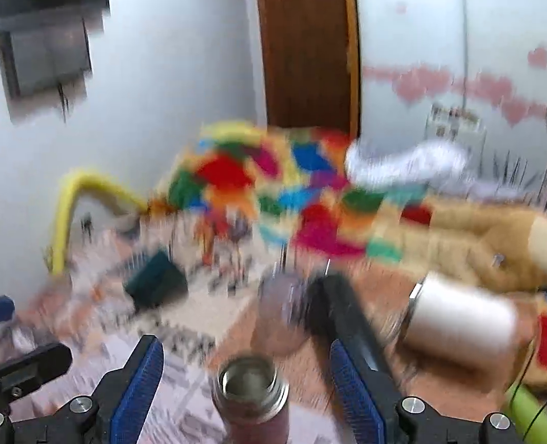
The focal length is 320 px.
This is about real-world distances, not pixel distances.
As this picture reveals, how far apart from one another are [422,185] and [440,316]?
0.608m

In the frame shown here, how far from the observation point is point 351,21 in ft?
5.718

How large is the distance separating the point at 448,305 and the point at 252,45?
2.972 metres

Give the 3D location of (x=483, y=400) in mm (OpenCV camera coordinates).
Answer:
(259, 198, 273)

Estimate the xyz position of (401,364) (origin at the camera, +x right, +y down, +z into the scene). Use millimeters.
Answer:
(160, 167, 338)

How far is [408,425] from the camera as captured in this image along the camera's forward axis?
0.060 m

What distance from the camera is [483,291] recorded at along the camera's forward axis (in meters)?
0.563

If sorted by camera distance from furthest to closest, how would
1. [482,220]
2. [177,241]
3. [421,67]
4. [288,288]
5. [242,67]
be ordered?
[242,67] > [421,67] > [177,241] > [482,220] > [288,288]

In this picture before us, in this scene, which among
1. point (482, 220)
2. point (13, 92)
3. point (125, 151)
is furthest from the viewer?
point (125, 151)

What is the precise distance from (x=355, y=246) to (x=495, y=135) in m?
1.758

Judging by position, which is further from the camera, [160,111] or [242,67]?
[242,67]

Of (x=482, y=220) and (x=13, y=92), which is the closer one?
(x=482, y=220)

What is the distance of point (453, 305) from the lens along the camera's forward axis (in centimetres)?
31.0

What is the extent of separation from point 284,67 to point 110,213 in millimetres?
2057

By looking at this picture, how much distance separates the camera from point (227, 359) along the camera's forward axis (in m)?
0.364

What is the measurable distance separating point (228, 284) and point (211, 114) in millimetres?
2068

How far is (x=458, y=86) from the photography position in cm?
168.4

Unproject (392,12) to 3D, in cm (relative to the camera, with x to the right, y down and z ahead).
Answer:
(80.1, -139.1, 163.6)

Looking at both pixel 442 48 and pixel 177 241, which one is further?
pixel 442 48

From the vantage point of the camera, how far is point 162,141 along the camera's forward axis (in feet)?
6.053

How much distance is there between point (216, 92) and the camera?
7.551 feet

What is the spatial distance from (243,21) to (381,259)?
2684 mm

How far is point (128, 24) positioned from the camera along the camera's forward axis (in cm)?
137.0
